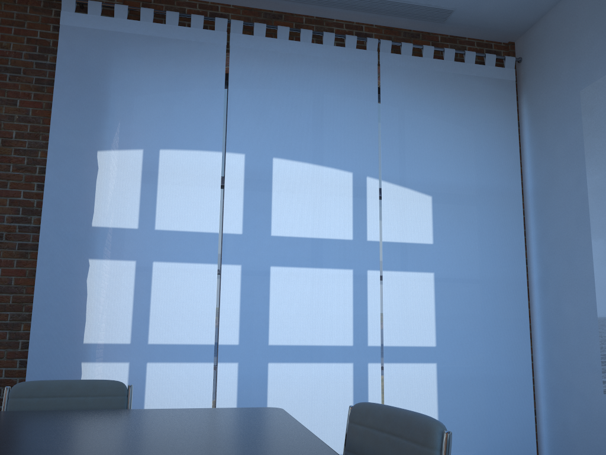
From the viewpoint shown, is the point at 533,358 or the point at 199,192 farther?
the point at 533,358

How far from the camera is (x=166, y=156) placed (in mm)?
4170

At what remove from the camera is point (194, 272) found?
13.4 feet

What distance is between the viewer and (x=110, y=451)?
1.51m

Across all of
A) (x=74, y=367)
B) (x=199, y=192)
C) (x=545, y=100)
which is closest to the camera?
(x=74, y=367)

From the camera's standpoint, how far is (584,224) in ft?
13.4

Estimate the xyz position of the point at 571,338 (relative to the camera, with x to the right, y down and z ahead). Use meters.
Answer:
(2.14, 0.72, 4.18)

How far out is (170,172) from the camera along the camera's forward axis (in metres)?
4.15

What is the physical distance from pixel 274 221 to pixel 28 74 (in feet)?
7.37

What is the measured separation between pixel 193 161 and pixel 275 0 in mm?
1617

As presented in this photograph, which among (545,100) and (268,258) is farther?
(545,100)

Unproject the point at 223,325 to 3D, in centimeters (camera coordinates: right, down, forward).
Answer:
(-61, 60, 406)

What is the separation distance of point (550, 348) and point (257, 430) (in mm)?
3408

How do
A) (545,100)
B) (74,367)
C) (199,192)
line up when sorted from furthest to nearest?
(545,100), (199,192), (74,367)

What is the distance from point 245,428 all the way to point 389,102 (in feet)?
11.5

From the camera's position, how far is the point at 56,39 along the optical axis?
166 inches

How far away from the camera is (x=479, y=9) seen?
463 cm

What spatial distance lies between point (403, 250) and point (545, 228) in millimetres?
1272

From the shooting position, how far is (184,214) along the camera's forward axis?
413 cm

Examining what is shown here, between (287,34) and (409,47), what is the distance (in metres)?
1.13

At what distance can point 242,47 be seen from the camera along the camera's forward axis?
4.45 m

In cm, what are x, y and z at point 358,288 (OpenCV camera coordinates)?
(46, 33, 433)
